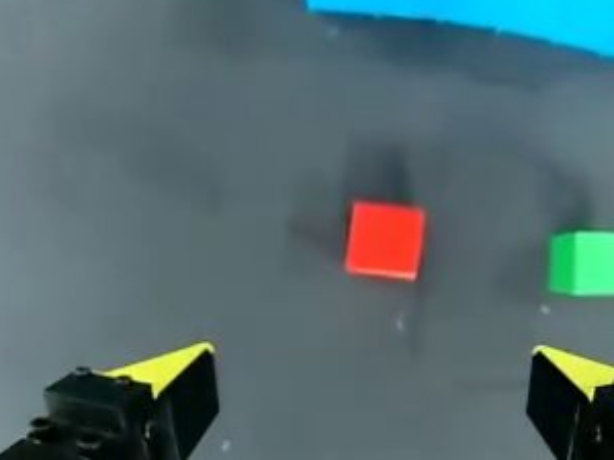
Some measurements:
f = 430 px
Operator: Assess: is the red cube seen at (387,234) too wide for a finger spread of 6 centimeters?
Robot: no
Operator: The green cube seen at (588,260) is the target. Which way does the red cube seen at (387,234) have to move in the image to reach it, right or left?
Robot: right
